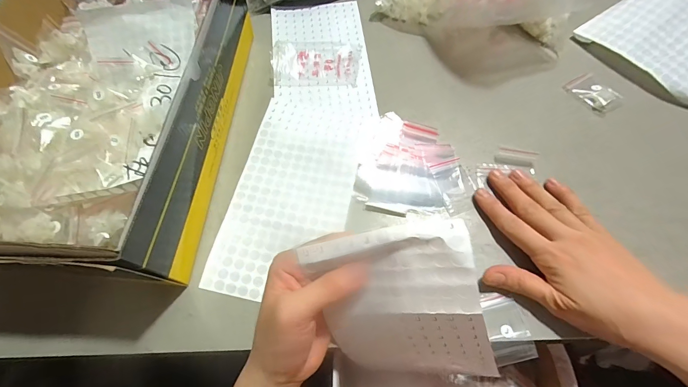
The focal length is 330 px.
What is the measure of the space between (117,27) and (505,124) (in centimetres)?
44.0

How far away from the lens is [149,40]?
0.344 m

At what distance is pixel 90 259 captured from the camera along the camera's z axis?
223mm

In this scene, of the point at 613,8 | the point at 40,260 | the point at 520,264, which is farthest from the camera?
the point at 613,8

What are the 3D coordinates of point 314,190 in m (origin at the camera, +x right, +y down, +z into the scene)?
(-0.032, -0.003, 0.354)

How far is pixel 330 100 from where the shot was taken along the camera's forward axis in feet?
1.333

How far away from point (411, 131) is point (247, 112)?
201mm

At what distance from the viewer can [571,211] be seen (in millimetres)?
315

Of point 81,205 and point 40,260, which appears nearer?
point 40,260

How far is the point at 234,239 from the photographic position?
33.6 cm

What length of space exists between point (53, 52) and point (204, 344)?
35.1 cm

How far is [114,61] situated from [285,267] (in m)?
0.268

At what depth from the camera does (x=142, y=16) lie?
1.133ft

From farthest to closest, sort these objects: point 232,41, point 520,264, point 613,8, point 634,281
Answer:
1. point 613,8
2. point 232,41
3. point 520,264
4. point 634,281

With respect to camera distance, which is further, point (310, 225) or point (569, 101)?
point (569, 101)

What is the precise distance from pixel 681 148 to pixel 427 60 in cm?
29.5

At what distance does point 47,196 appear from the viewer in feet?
0.886

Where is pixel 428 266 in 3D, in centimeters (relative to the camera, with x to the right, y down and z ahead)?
(5.9, 5.1, 23.1)

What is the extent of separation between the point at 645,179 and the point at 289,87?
0.413 metres

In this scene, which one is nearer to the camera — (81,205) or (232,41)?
(81,205)

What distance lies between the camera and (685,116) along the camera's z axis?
36.7cm

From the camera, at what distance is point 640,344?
0.241 metres

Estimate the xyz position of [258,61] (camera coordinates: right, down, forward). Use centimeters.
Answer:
(-11.3, -17.3, 43.3)
